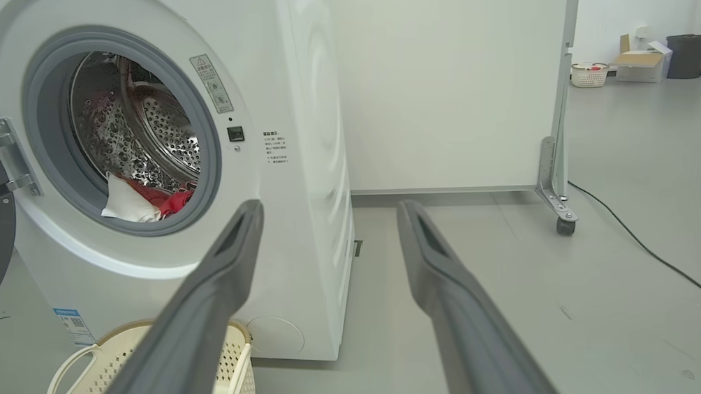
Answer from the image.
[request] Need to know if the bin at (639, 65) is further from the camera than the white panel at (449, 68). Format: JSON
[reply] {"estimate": true}
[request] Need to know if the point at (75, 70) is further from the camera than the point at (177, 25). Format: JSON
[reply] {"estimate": true}
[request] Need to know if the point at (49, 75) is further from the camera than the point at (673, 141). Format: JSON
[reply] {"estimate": false}
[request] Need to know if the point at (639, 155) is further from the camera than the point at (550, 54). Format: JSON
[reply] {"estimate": true}
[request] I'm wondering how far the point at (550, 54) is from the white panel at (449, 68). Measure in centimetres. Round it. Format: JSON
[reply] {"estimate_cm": 23}
